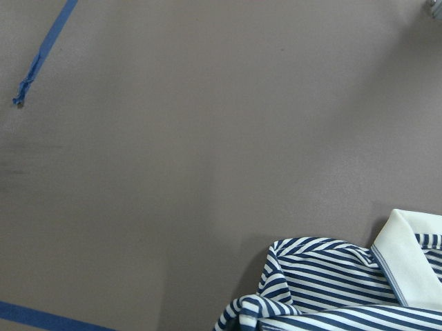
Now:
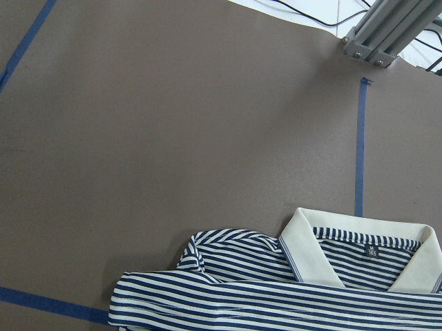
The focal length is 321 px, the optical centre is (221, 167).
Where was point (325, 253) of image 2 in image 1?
[433, 267]
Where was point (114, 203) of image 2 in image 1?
[167, 206]
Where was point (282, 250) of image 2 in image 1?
[378, 264]
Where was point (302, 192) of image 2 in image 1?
[394, 188]
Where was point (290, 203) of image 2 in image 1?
[380, 204]
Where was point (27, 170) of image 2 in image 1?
[65, 170]
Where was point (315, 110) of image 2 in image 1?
[402, 87]
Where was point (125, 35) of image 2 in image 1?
[170, 9]
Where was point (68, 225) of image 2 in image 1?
[114, 235]
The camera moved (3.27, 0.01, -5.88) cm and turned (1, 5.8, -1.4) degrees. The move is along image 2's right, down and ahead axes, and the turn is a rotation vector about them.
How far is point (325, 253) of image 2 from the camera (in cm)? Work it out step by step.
Same point in image 1: (433, 267)
Lens distortion: small
Corrected for the turn = (433, 267) rotated by (-1, -5.8, 1.4) degrees = (388, 272)
Disparity in x = 388 - 325 = 63 px
Pixels from centre = 388 - 221 = 167 px
Depth = (focal length × move right - pixels from centre × move ahead) / disparity = (321 × 3.27 - 167 × (-5.88)) / 63 = (1049.67 - (-981.96)) / 63 = 2031.63 / 63 = 32.2 cm
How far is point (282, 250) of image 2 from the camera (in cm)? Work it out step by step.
Same point in image 1: (378, 264)
Lens distortion: small
Corrected for the turn = (378, 264) rotated by (-1, -5.8, 1.4) degrees = (338, 269)
Disparity in x = 338 - 282 = 56 px
Pixels from centre = 338 - 221 = 117 px
Depth = (focal length × move right - pixels from centre × move ahead) / disparity = (321 × 3.27 - 117 × (-5.88)) / 56 = (1049.67 - (-687.96)) / 56 = 1737.63 / 56 = 31.0 cm
